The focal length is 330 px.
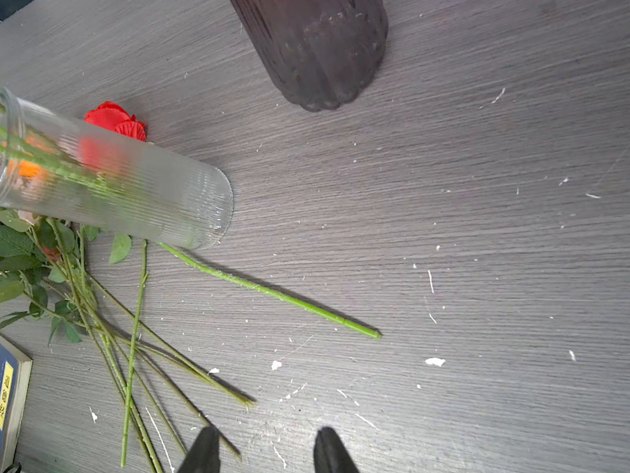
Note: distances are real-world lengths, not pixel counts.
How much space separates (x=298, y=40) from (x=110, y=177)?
0.15 m

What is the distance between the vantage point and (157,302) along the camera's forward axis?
0.36 m

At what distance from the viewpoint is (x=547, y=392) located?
24.1 cm

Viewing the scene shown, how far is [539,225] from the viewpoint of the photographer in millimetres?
254

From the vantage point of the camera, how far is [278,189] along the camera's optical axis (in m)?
0.33

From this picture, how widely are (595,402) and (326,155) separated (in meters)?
0.25

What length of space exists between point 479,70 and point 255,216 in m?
0.22

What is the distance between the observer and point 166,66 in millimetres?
395

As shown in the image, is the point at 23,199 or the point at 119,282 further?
the point at 119,282

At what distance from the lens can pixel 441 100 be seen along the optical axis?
285 mm

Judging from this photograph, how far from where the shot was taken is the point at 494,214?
0.26m

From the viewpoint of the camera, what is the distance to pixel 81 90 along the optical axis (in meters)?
0.45

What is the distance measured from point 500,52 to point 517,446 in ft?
0.86

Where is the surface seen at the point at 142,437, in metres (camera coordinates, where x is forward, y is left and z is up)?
(0.352, 0.202, -0.220)

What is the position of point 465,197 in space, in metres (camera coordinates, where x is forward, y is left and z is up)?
(0.271, -0.110, 0.027)

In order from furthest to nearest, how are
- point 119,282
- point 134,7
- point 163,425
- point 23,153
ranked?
point 134,7
point 119,282
point 163,425
point 23,153

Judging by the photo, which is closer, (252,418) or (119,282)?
(252,418)
